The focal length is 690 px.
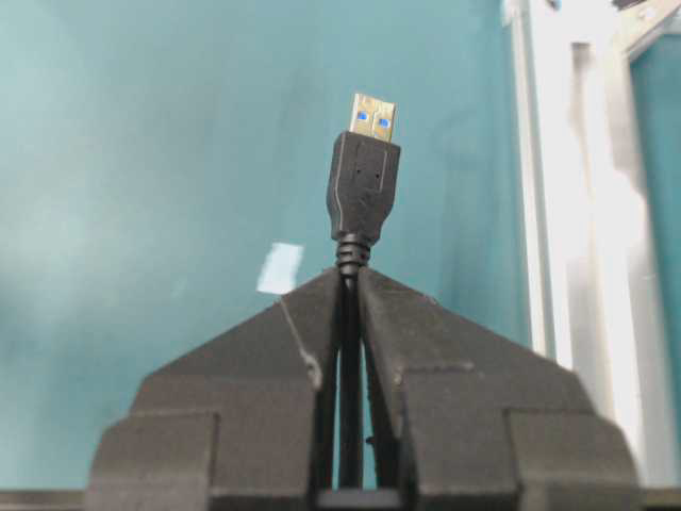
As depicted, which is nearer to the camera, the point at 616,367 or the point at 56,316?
the point at 616,367

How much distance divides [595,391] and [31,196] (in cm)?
18.5

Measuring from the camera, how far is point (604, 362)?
0.193 m

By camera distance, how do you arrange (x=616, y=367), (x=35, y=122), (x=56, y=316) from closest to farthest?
1. (x=616, y=367)
2. (x=56, y=316)
3. (x=35, y=122)

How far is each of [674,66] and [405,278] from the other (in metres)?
0.133

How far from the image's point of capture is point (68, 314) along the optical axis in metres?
0.213

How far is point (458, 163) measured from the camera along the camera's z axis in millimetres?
238

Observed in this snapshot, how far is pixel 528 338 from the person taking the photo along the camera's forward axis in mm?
216

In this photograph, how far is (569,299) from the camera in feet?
0.638

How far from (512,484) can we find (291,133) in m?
0.188

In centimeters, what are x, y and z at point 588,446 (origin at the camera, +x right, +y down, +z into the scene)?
(2.6, 1.9, 7.1)

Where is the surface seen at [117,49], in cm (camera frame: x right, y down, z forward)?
(-7.9, -7.8, 25.0)

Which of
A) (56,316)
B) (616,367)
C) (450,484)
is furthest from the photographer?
(56,316)

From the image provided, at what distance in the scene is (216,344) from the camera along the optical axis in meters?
0.095

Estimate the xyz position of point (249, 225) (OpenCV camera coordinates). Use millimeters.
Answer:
(-28, -13, 227)

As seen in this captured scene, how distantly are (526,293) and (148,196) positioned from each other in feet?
0.417

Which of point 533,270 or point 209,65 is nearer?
point 533,270

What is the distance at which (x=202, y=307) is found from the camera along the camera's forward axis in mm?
216

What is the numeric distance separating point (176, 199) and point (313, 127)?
0.054m

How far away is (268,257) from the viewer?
0.731 ft

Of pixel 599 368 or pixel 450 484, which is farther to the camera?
pixel 599 368

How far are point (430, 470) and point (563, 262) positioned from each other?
0.470 feet

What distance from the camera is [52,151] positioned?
0.768 ft
